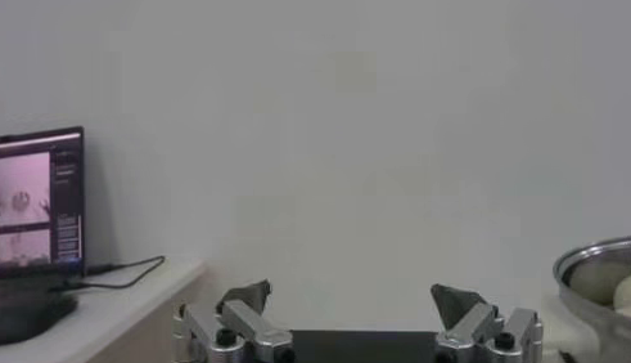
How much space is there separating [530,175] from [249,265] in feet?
1.573

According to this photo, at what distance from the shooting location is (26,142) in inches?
29.72

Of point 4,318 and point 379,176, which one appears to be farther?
point 379,176

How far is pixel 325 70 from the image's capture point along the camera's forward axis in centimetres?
68.3

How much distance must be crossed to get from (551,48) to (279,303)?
0.594m

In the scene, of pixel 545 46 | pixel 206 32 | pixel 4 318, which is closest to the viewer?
pixel 4 318

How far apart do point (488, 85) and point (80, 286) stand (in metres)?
0.695

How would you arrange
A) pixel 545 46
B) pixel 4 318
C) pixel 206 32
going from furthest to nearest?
pixel 206 32 > pixel 545 46 > pixel 4 318

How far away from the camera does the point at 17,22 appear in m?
0.772

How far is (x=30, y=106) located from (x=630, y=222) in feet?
3.376

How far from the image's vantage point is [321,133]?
27.23 inches

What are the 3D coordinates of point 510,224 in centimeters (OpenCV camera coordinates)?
(31.0, 6.8, 65.2)

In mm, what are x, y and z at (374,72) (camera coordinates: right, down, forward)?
(95, -172, 670)

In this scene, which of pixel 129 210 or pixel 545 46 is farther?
pixel 129 210

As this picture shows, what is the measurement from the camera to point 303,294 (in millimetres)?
715

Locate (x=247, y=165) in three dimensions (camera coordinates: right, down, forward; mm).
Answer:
(-113, -27, 717)

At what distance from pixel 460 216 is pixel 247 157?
0.362m

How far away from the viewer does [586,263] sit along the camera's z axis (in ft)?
1.445

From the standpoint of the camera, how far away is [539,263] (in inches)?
25.55

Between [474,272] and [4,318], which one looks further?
[474,272]

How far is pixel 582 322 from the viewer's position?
33.7 centimetres

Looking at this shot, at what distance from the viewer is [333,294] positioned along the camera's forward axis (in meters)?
0.706

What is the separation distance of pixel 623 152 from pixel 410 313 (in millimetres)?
414
